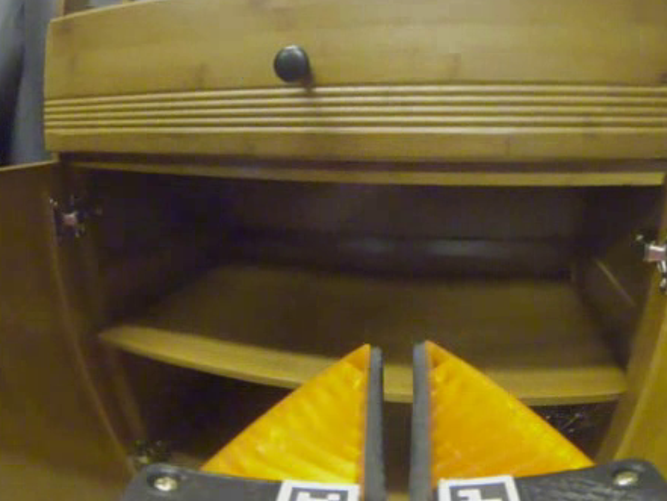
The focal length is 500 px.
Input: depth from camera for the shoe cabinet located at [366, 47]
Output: Roughly 0.287 m from the viewpoint.
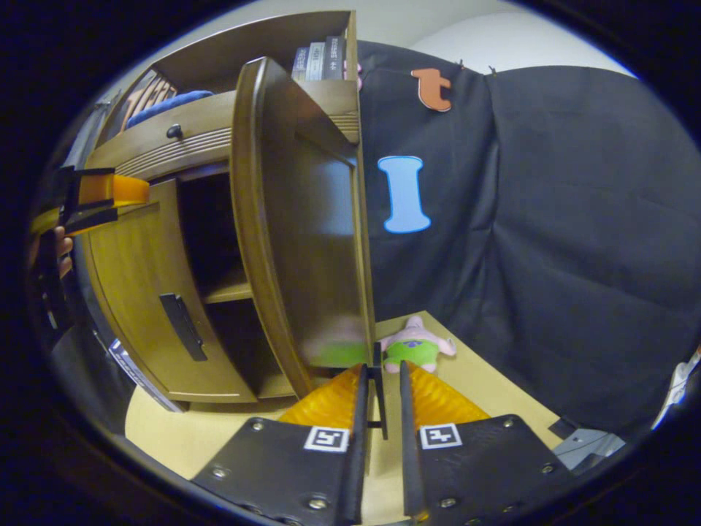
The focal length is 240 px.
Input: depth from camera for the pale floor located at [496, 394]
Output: Roughly 0.409 m from the viewpoint.
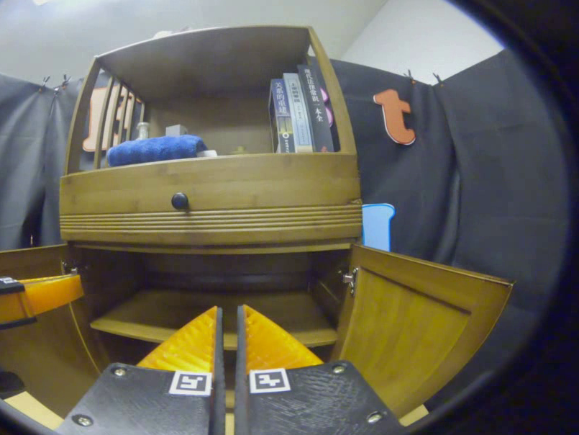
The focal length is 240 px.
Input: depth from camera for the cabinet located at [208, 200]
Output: Roughly 0.311 m from the viewpoint.
